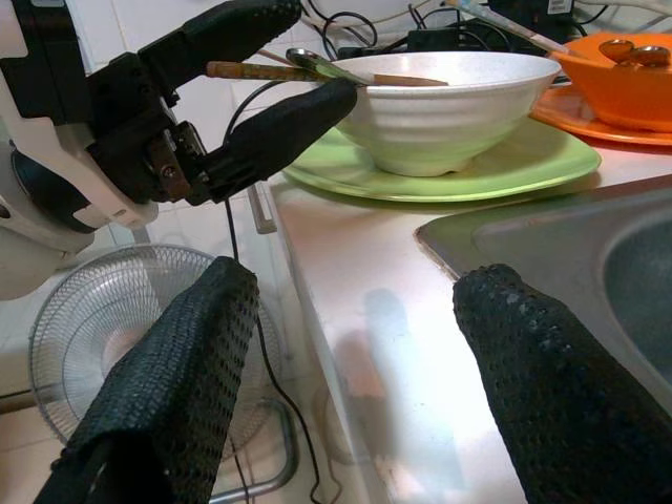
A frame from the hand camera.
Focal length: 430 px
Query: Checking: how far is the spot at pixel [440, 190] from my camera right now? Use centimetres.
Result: About 26 centimetres from the camera.
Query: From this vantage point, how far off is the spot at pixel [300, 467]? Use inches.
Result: 37 inches, roughly.
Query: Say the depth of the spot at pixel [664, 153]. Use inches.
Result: The depth is 12 inches.
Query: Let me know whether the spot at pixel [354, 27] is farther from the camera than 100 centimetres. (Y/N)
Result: N
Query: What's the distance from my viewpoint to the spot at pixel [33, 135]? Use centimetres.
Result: 13 centimetres from the camera.
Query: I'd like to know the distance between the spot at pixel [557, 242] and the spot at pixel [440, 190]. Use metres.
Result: Around 0.08 metres, point to point.
